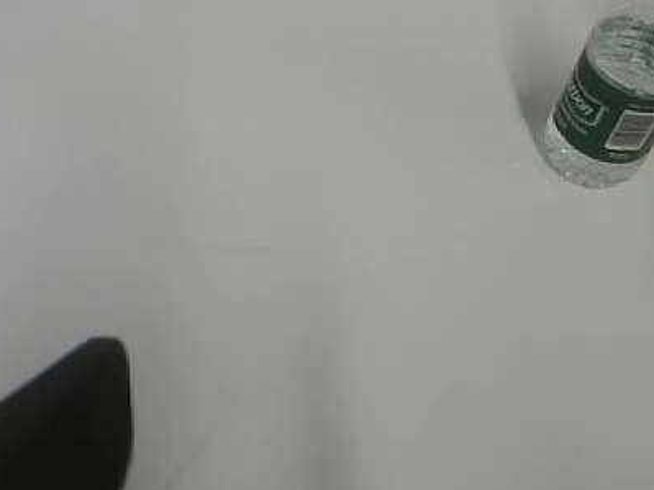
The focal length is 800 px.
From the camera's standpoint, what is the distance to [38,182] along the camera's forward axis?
16.45 inches

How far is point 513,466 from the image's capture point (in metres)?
0.36

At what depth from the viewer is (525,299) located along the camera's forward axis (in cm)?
40.5

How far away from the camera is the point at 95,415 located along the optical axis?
10.9cm

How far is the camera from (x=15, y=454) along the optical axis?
91 millimetres

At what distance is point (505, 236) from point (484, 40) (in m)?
0.15

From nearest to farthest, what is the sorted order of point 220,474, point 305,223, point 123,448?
point 123,448 < point 220,474 < point 305,223

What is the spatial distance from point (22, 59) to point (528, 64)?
0.986 feet

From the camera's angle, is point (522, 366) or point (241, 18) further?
point (241, 18)

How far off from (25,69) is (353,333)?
0.775 feet

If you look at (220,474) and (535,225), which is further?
(535,225)

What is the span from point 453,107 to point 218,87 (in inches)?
5.43

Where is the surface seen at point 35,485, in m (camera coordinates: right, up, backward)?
(-0.031, -0.026, -0.095)

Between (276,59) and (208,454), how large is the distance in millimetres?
236

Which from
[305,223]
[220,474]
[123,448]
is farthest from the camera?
[305,223]

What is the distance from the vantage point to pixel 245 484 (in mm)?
347

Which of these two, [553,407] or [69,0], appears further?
[69,0]

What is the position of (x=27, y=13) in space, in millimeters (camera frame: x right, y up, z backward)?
(-174, 135, -480)

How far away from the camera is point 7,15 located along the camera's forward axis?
0.48m

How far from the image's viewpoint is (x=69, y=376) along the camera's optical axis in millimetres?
108

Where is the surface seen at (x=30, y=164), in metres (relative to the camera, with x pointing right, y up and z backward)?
(-0.149, 0.041, -0.423)

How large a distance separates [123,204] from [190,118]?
6.5 cm

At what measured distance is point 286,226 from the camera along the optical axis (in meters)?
0.42
